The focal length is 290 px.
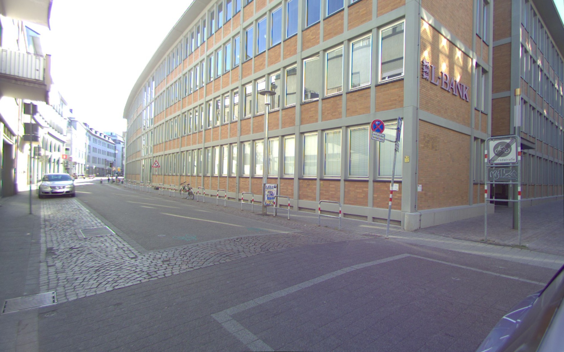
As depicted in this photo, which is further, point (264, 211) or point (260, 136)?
point (260, 136)

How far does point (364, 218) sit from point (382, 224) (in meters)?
0.87

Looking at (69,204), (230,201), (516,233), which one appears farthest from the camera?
(230,201)

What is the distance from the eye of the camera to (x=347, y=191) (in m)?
11.0

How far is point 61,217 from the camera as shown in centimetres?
955

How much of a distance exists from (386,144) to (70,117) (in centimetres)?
9131

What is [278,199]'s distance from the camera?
46.1ft

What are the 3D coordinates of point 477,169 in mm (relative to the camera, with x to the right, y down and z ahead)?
(8963, -116, 13112)

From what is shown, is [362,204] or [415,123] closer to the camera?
[415,123]

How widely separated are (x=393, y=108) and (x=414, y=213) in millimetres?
3363

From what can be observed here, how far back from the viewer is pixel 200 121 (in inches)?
869

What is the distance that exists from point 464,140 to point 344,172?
17.5 ft

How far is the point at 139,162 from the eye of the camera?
40831mm

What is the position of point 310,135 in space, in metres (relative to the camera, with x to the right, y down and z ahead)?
(1.42, -1.58, 12.79)

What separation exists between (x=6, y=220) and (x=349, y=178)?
11.0 meters

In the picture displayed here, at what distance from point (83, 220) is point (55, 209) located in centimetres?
388

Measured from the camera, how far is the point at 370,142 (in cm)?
1026

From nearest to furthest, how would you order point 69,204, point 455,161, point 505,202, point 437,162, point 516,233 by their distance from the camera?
point 516,233, point 437,162, point 455,161, point 69,204, point 505,202

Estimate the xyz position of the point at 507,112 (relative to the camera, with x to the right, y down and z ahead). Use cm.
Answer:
(1406, -354, 1787)

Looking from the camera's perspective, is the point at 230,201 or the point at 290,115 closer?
the point at 290,115

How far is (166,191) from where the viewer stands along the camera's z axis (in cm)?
2512

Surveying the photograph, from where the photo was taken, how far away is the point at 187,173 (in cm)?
2410

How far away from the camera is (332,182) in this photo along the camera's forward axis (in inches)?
455
